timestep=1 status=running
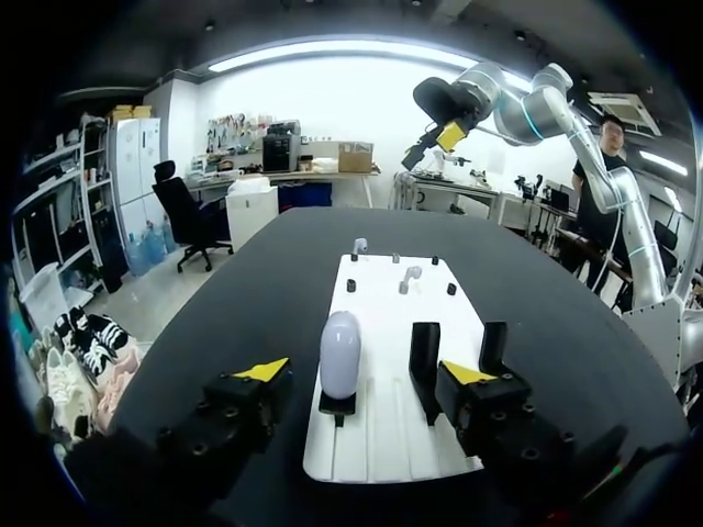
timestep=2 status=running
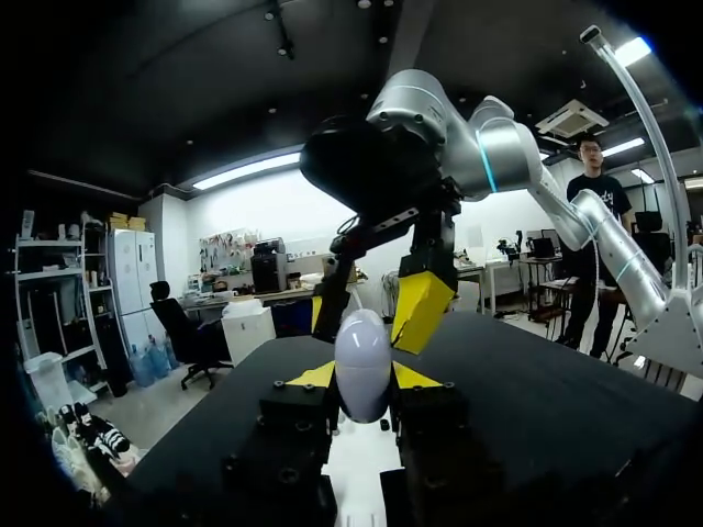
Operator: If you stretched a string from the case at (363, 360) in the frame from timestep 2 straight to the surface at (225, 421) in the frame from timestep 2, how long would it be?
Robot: 335 millimetres
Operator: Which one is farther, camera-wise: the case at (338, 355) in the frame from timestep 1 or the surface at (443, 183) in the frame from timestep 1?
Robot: The surface at (443, 183) in the frame from timestep 1
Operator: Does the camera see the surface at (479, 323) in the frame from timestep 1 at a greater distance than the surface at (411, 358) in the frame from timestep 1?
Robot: Yes
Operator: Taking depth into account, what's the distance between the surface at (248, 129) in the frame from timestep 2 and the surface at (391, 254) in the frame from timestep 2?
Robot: 2755 millimetres
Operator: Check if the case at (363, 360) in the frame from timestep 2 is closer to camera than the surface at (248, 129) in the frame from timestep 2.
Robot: Yes
